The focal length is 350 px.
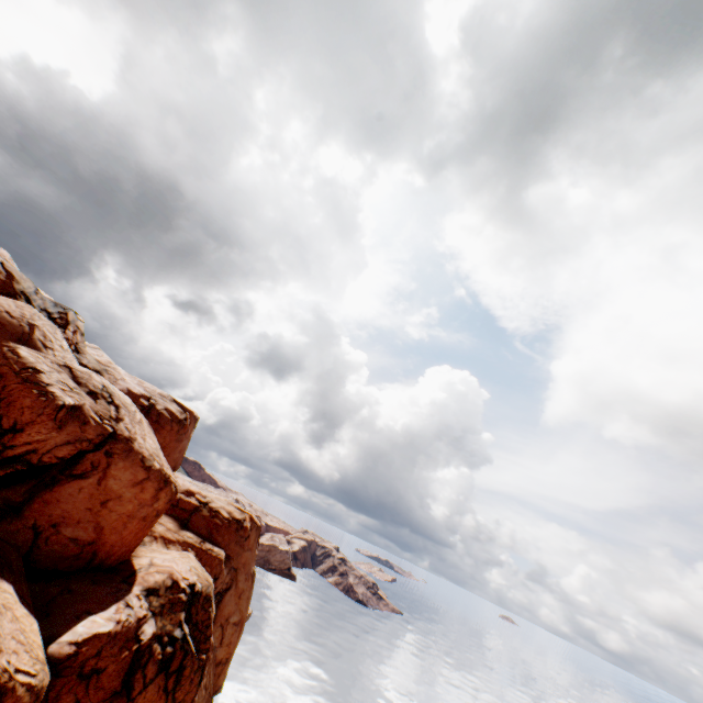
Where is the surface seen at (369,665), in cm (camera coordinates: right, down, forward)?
(380, 6580, 7375)

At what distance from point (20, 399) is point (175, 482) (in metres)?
13.7

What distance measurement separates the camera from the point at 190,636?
91.1 ft

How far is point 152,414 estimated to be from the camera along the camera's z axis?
35844 millimetres

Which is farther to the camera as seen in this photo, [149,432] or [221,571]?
[221,571]

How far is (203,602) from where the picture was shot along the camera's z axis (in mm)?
29359

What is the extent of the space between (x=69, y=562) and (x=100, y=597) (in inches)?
161

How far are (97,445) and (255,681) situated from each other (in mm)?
46693

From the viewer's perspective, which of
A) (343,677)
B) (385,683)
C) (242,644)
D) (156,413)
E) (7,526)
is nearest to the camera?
(7,526)

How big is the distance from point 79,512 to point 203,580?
11.8 metres

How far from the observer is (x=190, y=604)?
28.0m

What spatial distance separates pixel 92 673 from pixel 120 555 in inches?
361

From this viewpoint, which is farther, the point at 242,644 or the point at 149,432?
the point at 242,644

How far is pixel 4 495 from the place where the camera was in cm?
2309

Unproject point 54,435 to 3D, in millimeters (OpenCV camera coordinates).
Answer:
(-19944, 5640, 23594)

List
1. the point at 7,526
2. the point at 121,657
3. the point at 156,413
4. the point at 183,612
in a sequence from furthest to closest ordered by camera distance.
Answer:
the point at 156,413 → the point at 183,612 → the point at 7,526 → the point at 121,657

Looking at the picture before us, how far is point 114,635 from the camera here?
69.5ft

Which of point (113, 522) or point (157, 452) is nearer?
point (113, 522)

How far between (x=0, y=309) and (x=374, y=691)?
80.0m

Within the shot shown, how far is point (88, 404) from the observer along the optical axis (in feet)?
86.3

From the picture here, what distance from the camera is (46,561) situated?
24281mm

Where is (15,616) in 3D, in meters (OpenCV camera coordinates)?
(-16.53, 13.07, 17.31)

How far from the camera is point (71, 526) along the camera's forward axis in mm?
25219
